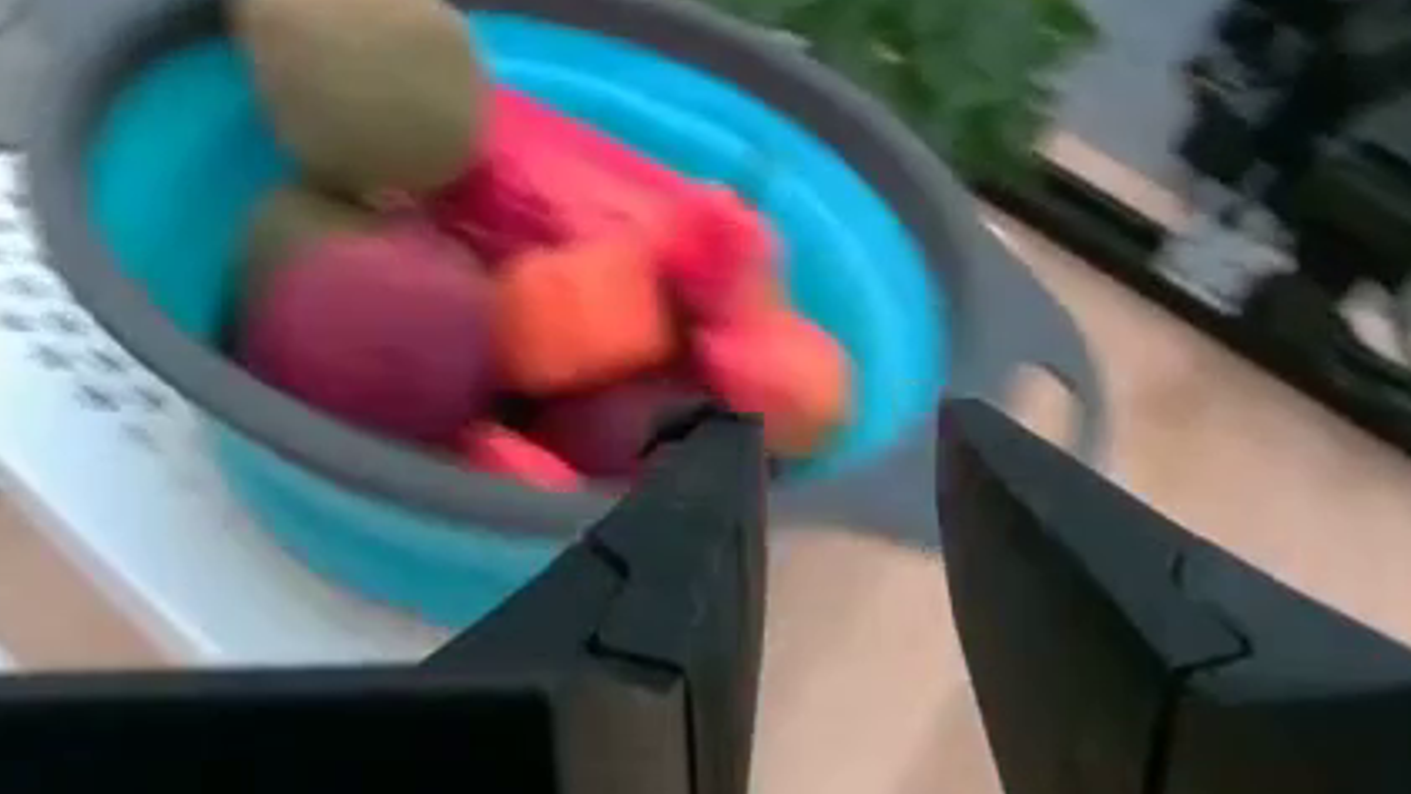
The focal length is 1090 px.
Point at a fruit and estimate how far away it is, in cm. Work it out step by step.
Pixel: (360, 48)
Edges: (264, 109), (469, 24)
Size in pixels = sqrt((469 - 264)**2 + (109 - 24)**2) = 222 px
Physical size ~ 4.6 cm
Distance from the camera = focal length * physical size / size in pixels = 1090 * 4.6 / 222 = 22.6 cm
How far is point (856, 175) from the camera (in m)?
0.277
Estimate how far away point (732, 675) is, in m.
0.075
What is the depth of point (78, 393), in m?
0.243
